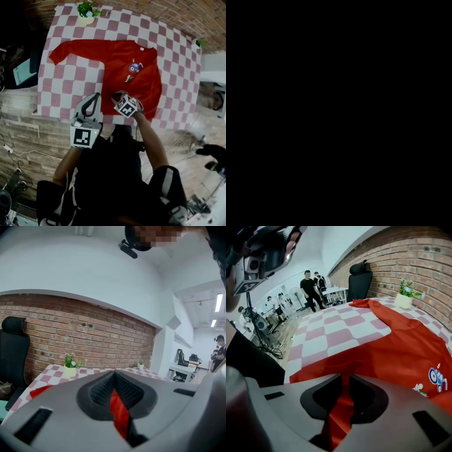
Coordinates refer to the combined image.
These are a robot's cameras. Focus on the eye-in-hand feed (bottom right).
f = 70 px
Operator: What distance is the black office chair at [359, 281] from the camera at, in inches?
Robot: approximately 26.2in
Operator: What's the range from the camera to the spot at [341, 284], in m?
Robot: approximately 1.708m
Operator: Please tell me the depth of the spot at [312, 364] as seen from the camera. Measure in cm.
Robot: approximately 14.7cm
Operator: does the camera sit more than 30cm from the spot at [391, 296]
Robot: yes
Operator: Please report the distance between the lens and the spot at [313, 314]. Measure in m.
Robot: approximately 0.444m
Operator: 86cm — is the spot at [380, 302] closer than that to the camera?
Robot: yes
